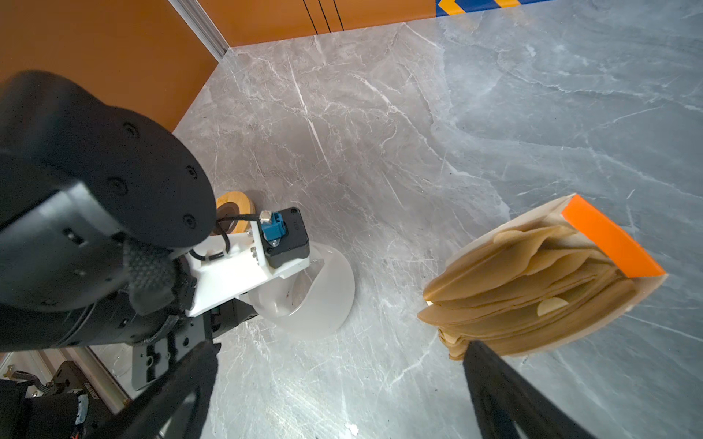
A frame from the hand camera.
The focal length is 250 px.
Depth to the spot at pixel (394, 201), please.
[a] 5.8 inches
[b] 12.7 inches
b
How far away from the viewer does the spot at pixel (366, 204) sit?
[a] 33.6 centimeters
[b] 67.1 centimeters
a
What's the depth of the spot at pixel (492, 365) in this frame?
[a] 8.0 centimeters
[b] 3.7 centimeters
a
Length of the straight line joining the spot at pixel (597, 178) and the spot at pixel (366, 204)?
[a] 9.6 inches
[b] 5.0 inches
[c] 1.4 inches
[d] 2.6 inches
a
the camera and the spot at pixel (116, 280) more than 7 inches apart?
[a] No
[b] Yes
a
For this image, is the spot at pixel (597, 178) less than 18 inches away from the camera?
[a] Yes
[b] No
a
